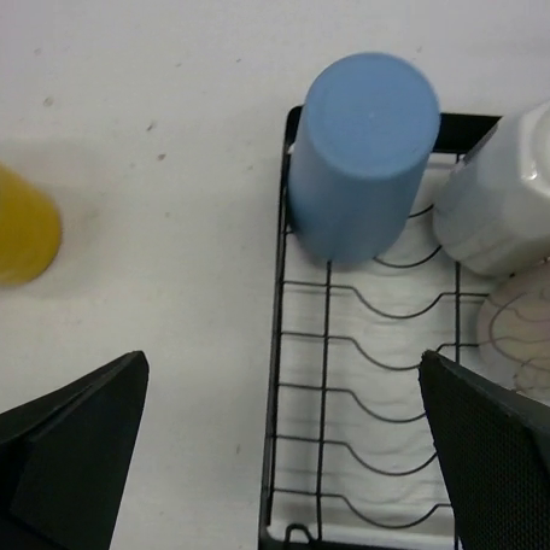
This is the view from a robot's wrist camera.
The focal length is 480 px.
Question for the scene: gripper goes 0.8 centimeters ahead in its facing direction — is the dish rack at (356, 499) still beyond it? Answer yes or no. yes
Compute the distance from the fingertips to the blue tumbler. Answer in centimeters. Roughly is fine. around 12 centimeters
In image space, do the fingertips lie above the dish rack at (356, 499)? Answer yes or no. yes
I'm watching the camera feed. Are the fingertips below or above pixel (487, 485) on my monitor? above
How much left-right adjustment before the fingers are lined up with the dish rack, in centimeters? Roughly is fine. 5 centimeters to the right
